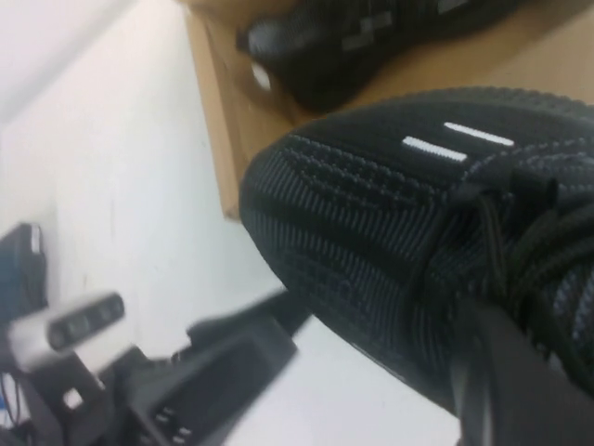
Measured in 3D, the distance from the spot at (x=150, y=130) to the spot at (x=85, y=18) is 24.2 centimetres.
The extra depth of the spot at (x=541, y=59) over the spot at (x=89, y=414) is 13.2 centimetres.
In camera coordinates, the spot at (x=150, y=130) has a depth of 75.2 centimetres.
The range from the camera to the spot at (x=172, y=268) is 68.2 centimetres.
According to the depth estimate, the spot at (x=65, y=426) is 31.7 centimetres from the camera.
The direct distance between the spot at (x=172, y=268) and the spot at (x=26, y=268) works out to 28.9 centimetres.
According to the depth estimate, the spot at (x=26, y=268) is 83.4 centimetres from the camera.
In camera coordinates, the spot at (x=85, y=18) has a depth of 85.0 centimetres.
